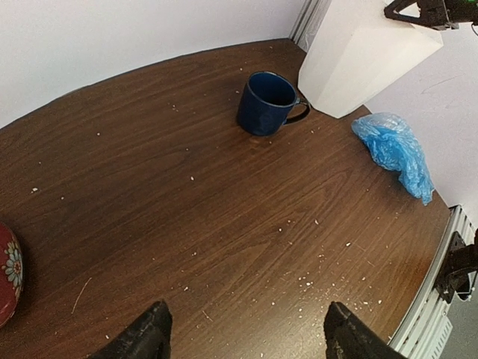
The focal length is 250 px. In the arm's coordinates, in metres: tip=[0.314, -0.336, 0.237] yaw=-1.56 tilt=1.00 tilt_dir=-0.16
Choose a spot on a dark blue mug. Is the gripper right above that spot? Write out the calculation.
Dark blue mug: pixel (274, 93)
Spot straight below the gripper: (199, 320)
Gap right in the image ≈ 0.090 m
Gap up in the image ≈ 0.369 m
Image right, in the arm's axes = (cos(yaw), sin(yaw)) = (cos(-1.56), sin(-1.56)) = (0.011, -1.000)
Image up, in the arm's axes = (-sin(yaw), cos(yaw)) = (1.000, 0.011)
Move = gap right × image right + gap up × image up = 0.090 × (0.011, -1.000) + 0.369 × (1.000, 0.011) = (0.370, -0.086) m
Target = tip + move = (0.314, -0.336) + (0.370, -0.086) = (0.684, -0.422) m
Distance to move = √(0.370² + (-0.086)²) = 0.380 m
Lined up (within 0.02 m)? 0.380 ≥ 0.02, so no
